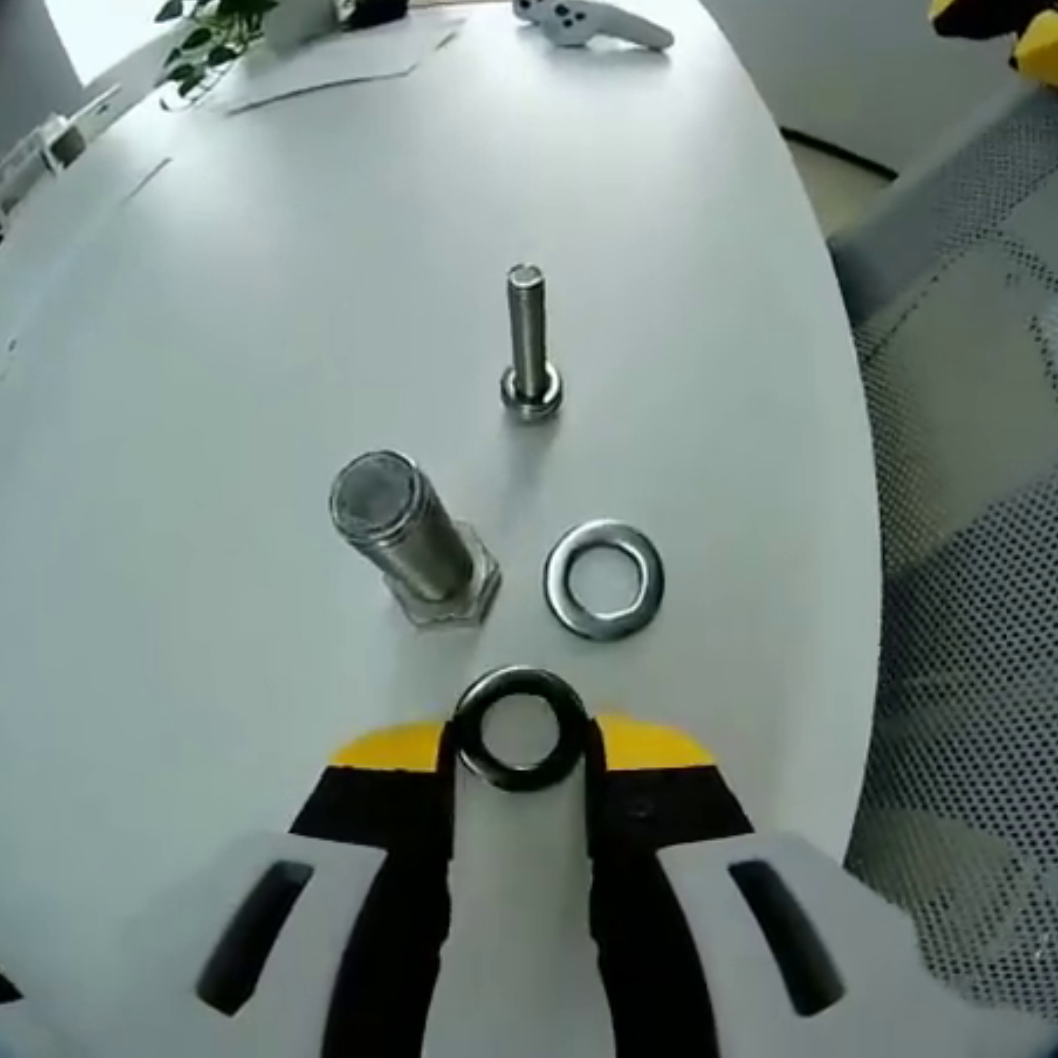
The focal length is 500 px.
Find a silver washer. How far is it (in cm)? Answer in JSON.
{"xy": [605, 532], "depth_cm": 15.1}
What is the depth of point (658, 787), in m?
0.07
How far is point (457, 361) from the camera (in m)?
0.18
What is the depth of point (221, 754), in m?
0.13
